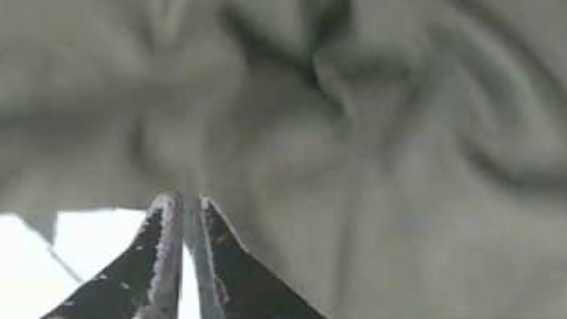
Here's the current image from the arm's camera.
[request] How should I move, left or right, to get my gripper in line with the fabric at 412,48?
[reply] right
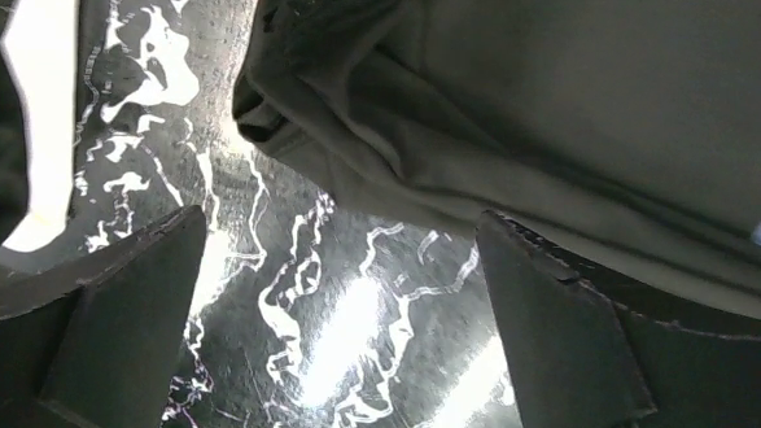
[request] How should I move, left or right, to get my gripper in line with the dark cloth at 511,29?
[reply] right
